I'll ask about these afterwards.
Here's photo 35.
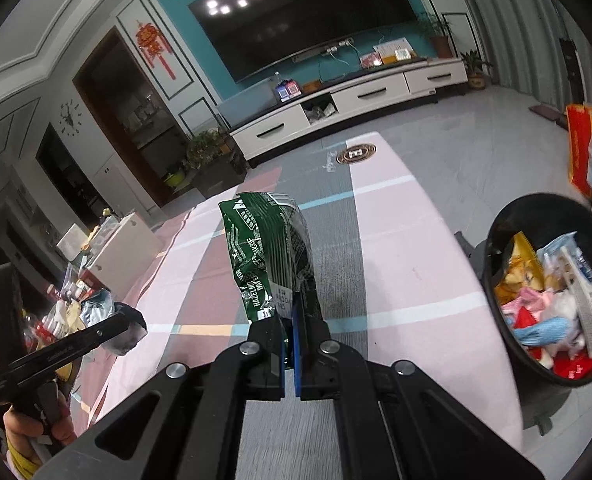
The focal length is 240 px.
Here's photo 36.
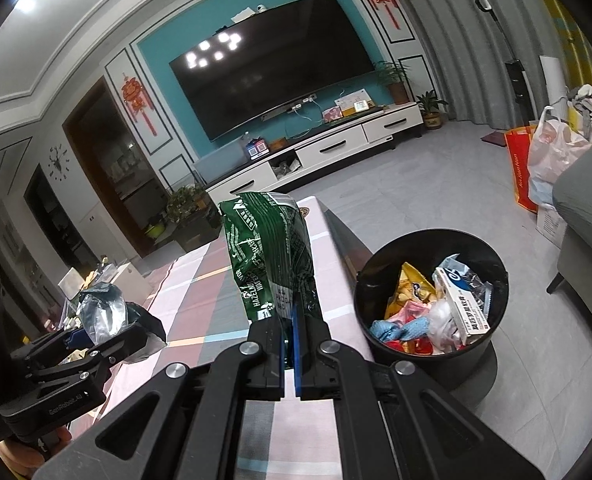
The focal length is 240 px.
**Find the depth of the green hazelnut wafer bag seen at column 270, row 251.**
Approximately 0.1 m

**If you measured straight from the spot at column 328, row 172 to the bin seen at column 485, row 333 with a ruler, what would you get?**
Approximately 2.0 m

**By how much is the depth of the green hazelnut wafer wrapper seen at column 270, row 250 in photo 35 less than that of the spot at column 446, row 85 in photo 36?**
1.6 m

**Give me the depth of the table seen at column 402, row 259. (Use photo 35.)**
Approximately 0.2 m

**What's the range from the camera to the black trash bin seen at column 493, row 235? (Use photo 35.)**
Approximately 0.2 m

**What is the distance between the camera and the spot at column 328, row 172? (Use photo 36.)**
Approximately 2.0 m

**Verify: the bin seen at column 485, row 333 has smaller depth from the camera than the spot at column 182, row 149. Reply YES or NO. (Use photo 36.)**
YES

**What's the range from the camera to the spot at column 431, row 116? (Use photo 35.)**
Approximately 1.3 m

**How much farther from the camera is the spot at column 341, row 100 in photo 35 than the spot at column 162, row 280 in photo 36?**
0.9 m

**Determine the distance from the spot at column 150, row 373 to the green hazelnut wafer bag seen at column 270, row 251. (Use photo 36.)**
Approximately 0.4 m

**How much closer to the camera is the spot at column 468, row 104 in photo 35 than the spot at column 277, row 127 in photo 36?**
0.8 m

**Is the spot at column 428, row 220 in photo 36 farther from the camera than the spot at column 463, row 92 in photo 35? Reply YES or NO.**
NO

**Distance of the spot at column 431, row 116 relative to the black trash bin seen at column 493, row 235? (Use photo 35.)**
Approximately 1.6 m

